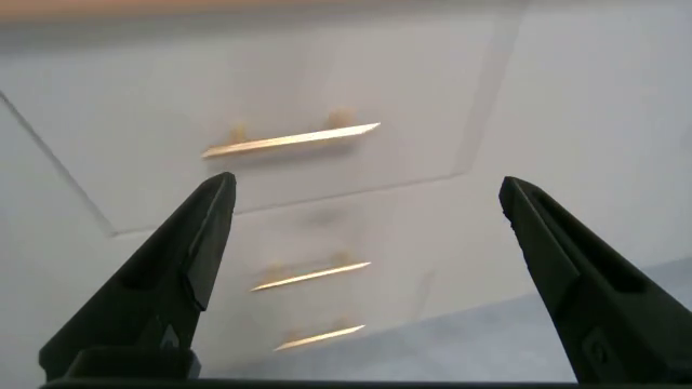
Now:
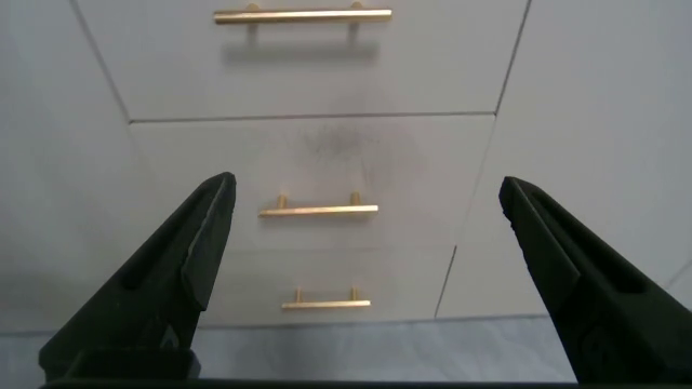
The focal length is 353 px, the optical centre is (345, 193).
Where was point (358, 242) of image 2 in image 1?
[342, 284]
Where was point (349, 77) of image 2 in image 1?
[331, 171]
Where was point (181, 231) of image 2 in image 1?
on the gripper
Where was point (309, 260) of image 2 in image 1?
[299, 305]
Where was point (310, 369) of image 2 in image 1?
out of view
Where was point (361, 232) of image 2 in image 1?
[345, 276]
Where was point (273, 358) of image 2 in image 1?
out of view
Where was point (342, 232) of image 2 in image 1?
[328, 280]
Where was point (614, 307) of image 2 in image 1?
on the gripper
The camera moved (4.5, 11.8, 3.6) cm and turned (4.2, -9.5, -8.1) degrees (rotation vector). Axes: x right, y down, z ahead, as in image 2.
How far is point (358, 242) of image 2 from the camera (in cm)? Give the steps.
In image 1: (342, 284)
Lens distortion: small
Corrected for the turn = (342, 284) rotated by (-4.2, 9.5, 8.1) degrees = (386, 316)
Disparity in y = 316 − 242 = 74 px
Pixels from centre = 316 − 193 = 123 px
Depth = (focal length × move down − pixels from centre × move ahead) ÷ disparity = (353 × 11.8 − 123 × 3.6) ÷ 74 = (4165.4 − 442.8) ÷ 74 = 3722.6 ÷ 74 = 50.3 cm
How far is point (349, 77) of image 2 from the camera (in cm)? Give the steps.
In image 1: (331, 171)
Lens distortion: small
Corrected for the turn = (331, 171) rotated by (-4.2, 9.5, 8.1) degrees = (391, 199)
Disparity in y = 199 − 77 = 122 px
Pixels from centre = 199 − 193 = 6 px
Depth = (focal length × move down − pixels from centre × move ahead) ÷ disparity = (353 × 11.8 − 6 × 3.6) ÷ 122 = (4165.4 − 21.6) ÷ 122 = 4143.8 ÷ 122 = 34.0 cm
